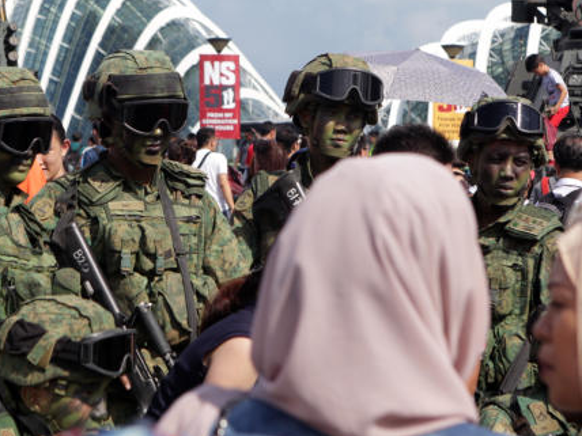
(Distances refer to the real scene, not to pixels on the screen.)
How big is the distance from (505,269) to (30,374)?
1.92 m

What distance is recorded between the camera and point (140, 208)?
17.1ft

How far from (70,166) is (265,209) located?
10.9 m

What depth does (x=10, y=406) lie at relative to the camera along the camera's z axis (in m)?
4.07

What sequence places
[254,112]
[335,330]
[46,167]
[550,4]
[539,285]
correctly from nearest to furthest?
1. [335,330]
2. [539,285]
3. [46,167]
4. [550,4]
5. [254,112]

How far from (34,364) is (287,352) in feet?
6.56

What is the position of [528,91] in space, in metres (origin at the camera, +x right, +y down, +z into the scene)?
(2.81, -1.51, 17.96)

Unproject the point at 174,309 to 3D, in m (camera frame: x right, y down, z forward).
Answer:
(-0.40, 0.31, 5.10)

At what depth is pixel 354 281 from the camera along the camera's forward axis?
1916 mm

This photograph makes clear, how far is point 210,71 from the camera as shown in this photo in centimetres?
2221

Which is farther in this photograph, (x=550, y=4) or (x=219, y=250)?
(x=550, y=4)

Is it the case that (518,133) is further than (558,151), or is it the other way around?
(558,151)

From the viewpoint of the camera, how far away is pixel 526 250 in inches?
203

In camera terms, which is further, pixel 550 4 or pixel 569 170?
pixel 550 4

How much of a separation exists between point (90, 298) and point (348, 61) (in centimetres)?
186

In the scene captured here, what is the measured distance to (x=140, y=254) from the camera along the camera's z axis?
5130 millimetres

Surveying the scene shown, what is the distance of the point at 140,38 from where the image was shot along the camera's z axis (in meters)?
61.1

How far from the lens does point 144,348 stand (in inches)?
195

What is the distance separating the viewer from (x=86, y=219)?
5.15 metres

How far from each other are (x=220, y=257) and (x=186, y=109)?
1.85 feet

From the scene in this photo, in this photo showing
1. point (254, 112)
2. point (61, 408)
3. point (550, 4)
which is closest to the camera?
point (61, 408)

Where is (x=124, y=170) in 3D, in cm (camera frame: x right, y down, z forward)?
(-60, -17, 530)

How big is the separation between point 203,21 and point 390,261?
6305cm
